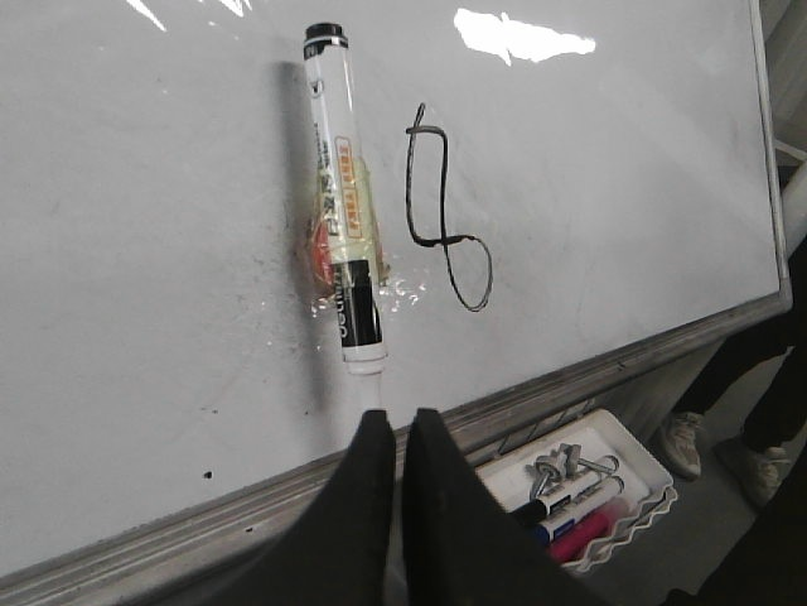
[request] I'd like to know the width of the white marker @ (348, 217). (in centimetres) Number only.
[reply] 1.6
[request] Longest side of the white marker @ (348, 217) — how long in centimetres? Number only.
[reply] 11.6
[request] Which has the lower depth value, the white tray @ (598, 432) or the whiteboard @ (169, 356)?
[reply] whiteboard
